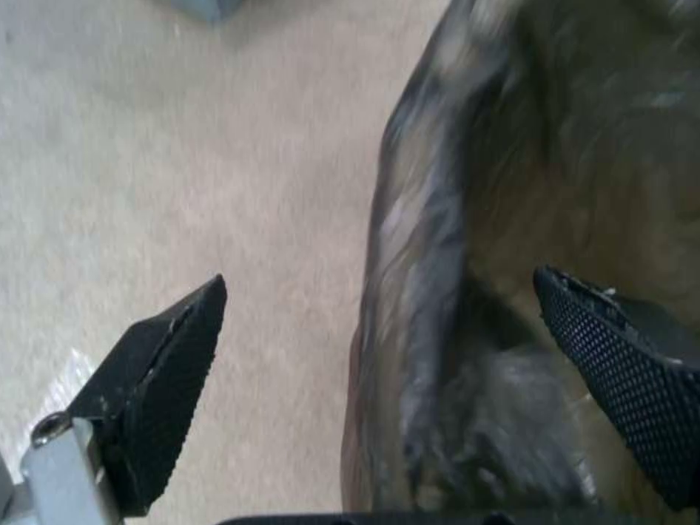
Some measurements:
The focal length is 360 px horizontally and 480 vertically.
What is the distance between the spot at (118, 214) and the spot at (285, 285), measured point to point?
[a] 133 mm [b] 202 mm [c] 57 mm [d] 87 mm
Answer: b
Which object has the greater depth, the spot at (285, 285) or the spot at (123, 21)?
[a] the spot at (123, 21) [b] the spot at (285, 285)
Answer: a
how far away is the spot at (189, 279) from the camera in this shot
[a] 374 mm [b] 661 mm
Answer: a
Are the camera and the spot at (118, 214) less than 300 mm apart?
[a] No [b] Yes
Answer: a
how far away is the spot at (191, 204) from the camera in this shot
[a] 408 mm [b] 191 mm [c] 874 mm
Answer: a
